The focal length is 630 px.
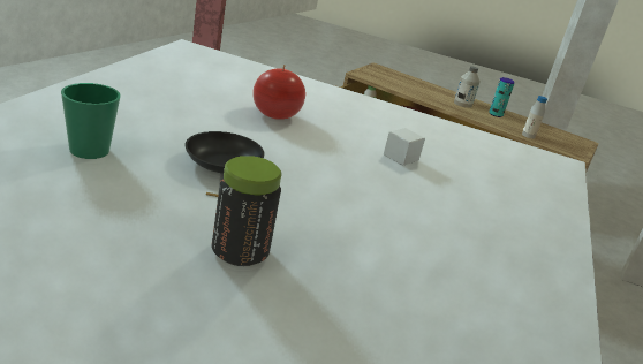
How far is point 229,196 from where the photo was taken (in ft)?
1.961

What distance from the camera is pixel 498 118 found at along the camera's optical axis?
222.2cm

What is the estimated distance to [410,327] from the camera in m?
0.603

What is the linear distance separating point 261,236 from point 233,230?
0.028 meters

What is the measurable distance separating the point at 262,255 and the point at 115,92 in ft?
0.976

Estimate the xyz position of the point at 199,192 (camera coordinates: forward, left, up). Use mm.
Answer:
(746, 144, -13)

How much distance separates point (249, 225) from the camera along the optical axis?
0.607 metres

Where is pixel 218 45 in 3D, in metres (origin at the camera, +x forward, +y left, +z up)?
(2.447, 0.403, 0.534)

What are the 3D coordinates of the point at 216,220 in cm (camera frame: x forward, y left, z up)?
(62.7, 10.5, -3.8)

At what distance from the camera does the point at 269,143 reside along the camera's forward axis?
2.964ft

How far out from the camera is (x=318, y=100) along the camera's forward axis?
3.590ft

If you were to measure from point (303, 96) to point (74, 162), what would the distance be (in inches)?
14.16

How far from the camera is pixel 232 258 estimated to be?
2.052 ft

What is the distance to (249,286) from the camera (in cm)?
61.2

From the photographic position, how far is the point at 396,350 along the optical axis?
1.874ft
